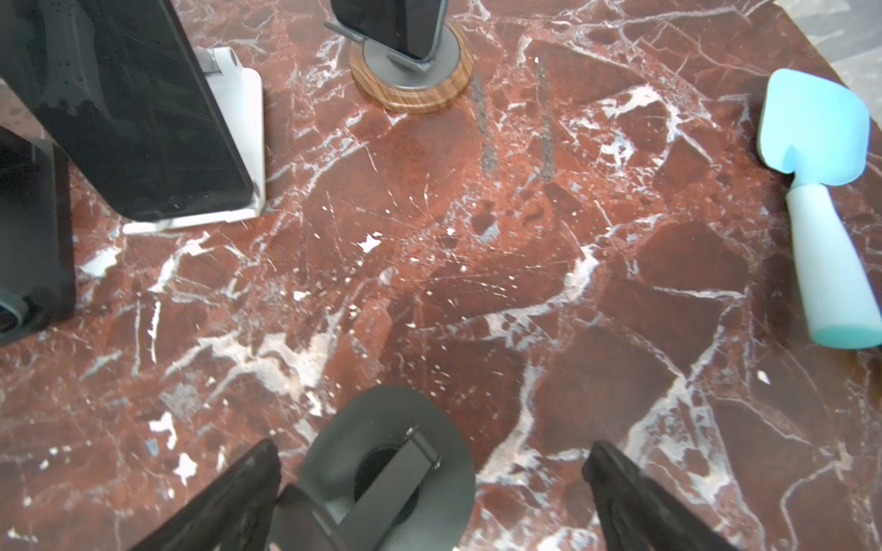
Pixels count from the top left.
The left/right gap between the gripper fingers and the round wooden stand at x=410, y=78 measures 11 millimetres left.
From the look of it, the round wooden stand at x=410, y=78 is 222 millimetres from the camera.
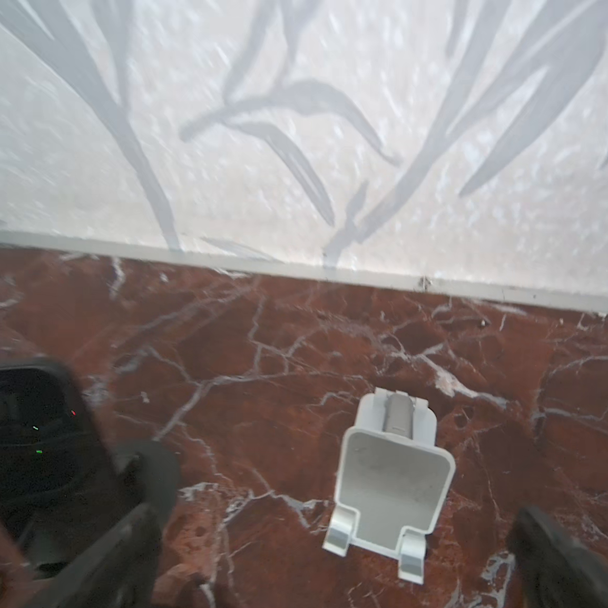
The left/right gap between the gripper fingers and the bare white stand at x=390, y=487 measures 39 millimetres right.
From the look of it, the bare white stand is 223 millimetres from the camera.
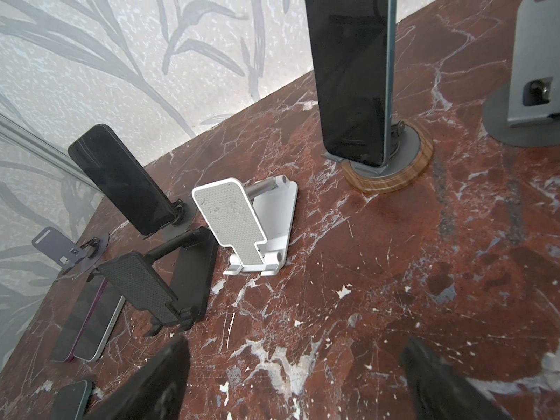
The left/right gap between the gripper fingers and the phone at x=347, y=79 measures 45 millimetres right.
From the look of it, the phone at x=347, y=79 is 183 millimetres from the camera.
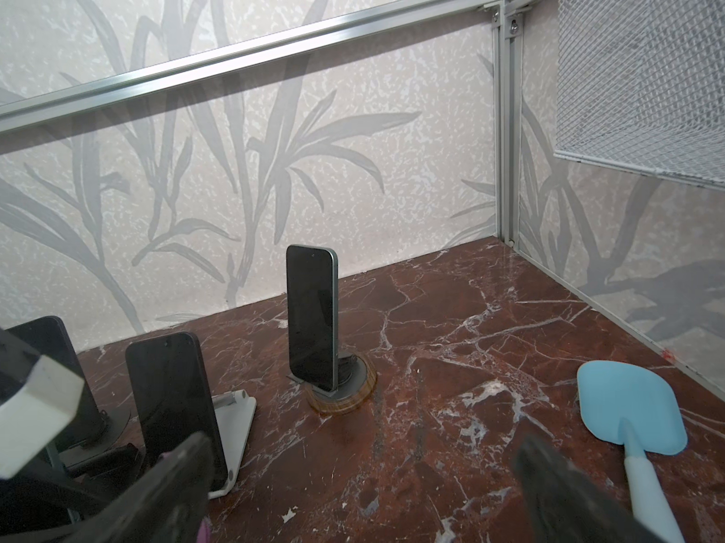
The left/right gap between the gripper fingers and the white stand at x=239, y=429 measures 138 millimetres left.
From the look of it, the white stand at x=239, y=429 is 358 millimetres from the camera.
